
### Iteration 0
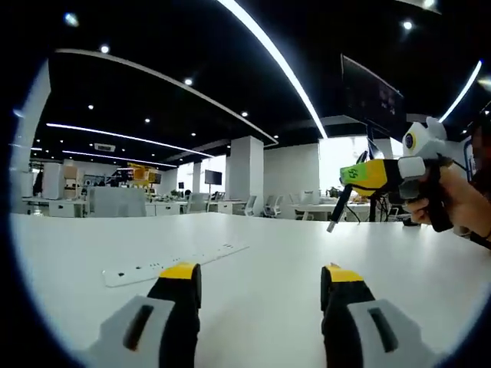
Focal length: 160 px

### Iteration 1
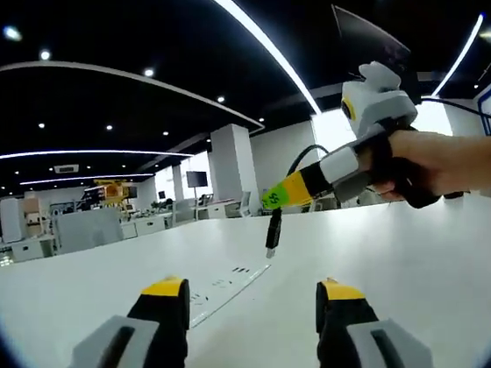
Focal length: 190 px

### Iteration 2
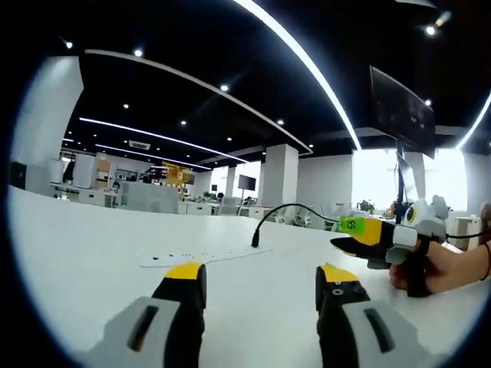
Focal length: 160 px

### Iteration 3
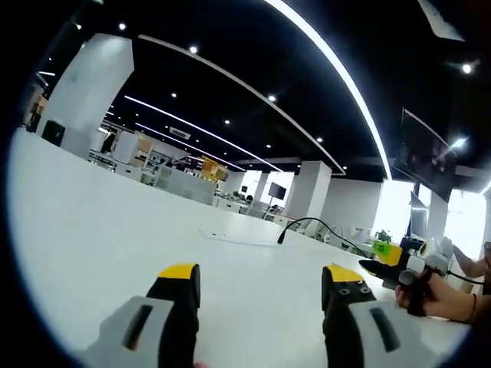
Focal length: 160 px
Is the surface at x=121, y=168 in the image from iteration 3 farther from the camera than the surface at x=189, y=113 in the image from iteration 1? No
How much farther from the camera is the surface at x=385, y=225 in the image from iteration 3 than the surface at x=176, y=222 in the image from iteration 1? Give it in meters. 1.11 metres
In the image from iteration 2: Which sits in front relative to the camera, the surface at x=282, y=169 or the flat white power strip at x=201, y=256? The flat white power strip at x=201, y=256
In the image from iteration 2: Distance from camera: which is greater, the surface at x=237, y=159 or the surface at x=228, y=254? The surface at x=237, y=159
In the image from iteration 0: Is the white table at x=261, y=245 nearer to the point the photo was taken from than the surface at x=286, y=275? No
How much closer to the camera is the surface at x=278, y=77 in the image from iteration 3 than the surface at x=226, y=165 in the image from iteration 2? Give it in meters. 4.10 metres
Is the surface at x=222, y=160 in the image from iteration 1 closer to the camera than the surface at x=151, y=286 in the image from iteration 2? No
